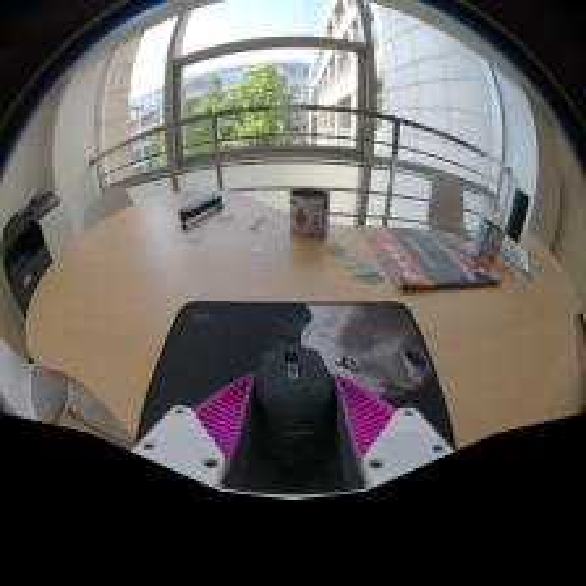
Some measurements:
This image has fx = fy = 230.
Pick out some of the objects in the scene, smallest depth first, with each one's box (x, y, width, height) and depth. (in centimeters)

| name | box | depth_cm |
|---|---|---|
| black mouse pad | [136, 301, 319, 146] | 23.1 |
| small paper card | [345, 264, 40, 21] | 33.8 |
| red and black magazine | [364, 225, 138, 63] | 36.6 |
| tin can | [290, 188, 40, 53] | 37.5 |
| white chair | [426, 170, 40, 60] | 116.1 |

